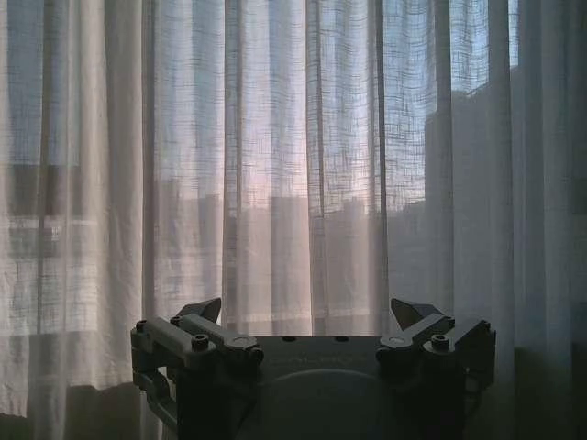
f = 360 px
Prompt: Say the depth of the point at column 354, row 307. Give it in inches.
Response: 33.8

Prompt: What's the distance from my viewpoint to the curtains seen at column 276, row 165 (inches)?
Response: 33.6

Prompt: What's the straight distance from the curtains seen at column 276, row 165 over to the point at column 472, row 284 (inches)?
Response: 22.7

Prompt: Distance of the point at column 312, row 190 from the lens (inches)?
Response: 33.0

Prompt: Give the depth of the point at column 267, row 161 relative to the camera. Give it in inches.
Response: 33.4

